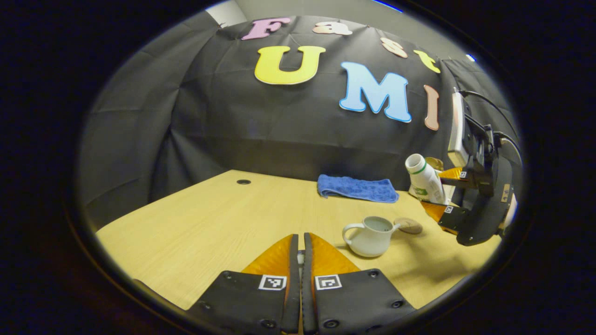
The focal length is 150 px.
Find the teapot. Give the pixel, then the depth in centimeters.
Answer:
(370, 236), 21.2 centimeters

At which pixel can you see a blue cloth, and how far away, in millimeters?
(357,188), 563 millimeters

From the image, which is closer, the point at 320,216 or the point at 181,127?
the point at 320,216

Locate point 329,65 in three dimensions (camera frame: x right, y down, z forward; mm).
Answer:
(163, -609, 570)

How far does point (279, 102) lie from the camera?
24.19 inches

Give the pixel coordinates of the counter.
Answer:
(209, 223)

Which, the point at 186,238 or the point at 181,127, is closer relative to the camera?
the point at 186,238

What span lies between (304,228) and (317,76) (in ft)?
2.405

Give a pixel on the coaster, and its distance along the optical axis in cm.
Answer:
[408,225], 30.9 cm

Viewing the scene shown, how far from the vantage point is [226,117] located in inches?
24.12

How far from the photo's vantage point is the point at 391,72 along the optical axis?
51.7cm

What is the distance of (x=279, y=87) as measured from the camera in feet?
1.945

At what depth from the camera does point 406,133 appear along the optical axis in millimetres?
584

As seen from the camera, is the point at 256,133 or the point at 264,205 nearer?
the point at 264,205

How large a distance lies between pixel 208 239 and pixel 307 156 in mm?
550

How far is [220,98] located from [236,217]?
644 millimetres

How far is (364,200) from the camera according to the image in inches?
20.50

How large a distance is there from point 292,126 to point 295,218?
0.461 m

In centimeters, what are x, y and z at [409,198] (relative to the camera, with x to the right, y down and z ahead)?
(52.8, 15.9, 54.2)

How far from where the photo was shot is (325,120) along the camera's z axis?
2.051ft

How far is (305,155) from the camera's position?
2.194ft
